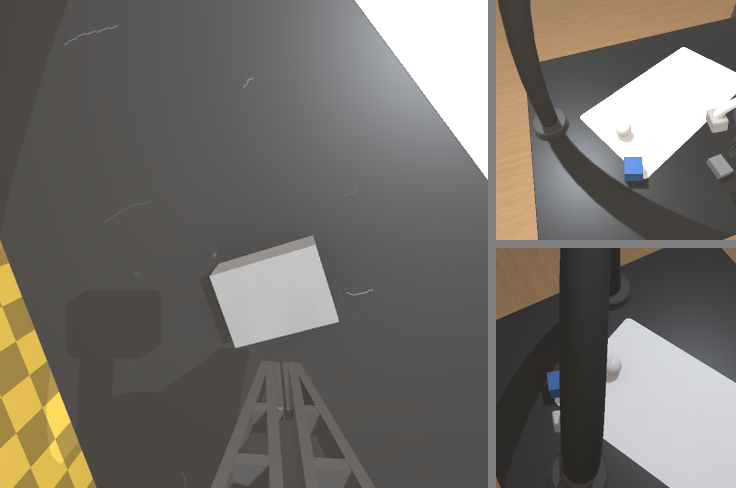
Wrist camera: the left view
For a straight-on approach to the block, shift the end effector 0.00 m left and 0.01 m up.
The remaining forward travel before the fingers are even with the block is 0.03 m.
